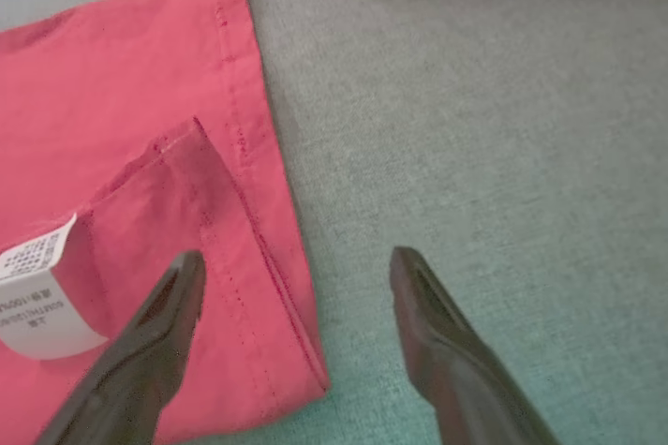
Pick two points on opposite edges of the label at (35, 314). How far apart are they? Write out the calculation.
Physical size ≈ 3.6 cm
Edge pixels: (19, 244), (46, 359)
Size in pixels = sqrt((46 - 19)^2 + (359 - 244)^2) = 118 px
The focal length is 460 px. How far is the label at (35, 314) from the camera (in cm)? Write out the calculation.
Depth = focal length * physical size / size in pixels = 460 * 3.6 / 118 = 14.0 cm
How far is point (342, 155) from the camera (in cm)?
17.0
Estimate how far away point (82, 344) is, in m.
0.139
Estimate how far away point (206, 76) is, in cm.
20.2
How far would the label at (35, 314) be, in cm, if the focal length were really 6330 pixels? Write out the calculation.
Depth = focal length * physical size / size in pixels = 6330 * 3.6 / 118 = 193.1 cm
